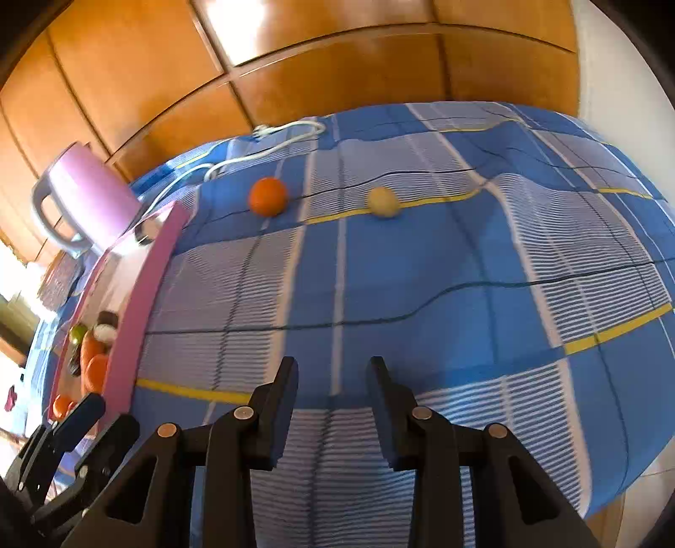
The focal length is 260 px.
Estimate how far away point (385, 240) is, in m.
0.18
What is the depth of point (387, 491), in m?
0.08
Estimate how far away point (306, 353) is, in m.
0.14
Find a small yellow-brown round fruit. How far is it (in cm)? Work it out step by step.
Location: (383, 202)
Edge pixels: (366, 202), (400, 202)
Size in pixels = 400 - 366 = 34 px
True size ≈ 2.6 cm
Depth = focal length * true size / size in pixels = 260 * 2.6 / 34 = 19.9 cm
